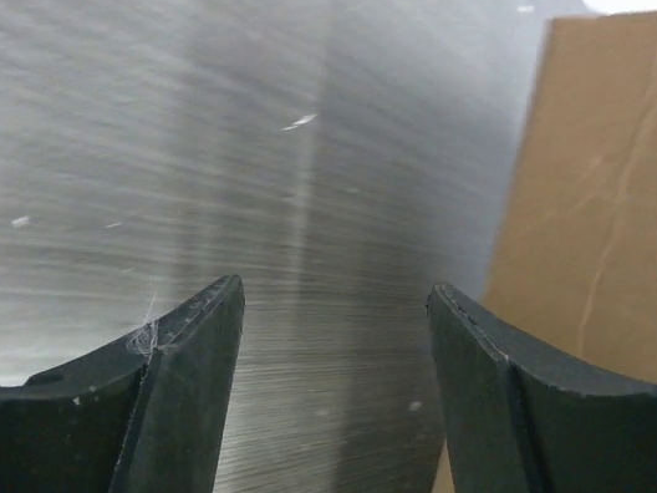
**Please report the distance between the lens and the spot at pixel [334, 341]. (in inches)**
12.9 in.

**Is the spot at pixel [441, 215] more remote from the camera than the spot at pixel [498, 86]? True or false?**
False.

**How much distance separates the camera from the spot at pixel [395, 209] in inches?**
14.4 in.

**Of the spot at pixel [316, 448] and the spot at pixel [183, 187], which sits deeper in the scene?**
The spot at pixel [316, 448].

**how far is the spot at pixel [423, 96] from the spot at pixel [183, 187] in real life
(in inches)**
8.8 in.

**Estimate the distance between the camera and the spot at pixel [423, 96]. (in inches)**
15.2 in.

